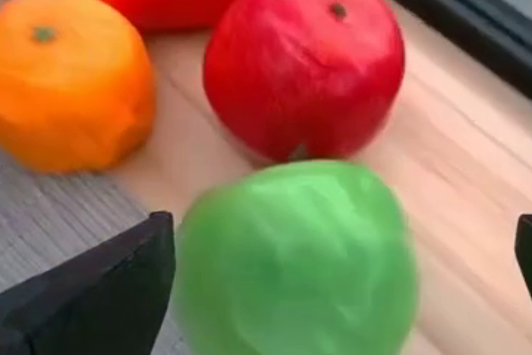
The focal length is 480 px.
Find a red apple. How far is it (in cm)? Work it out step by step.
Pixel: (305, 56)
Opposite edges: (204, 62), (404, 62)
Span in pixels = 404 - 204 = 200 px
Real span ≈ 7.9 cm
Distance from the camera = focal length * real span / span in pixels = 480 * 7.9 / 200 = 19.0 cm
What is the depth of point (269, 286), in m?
0.137
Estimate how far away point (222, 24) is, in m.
0.189
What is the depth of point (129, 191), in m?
0.211
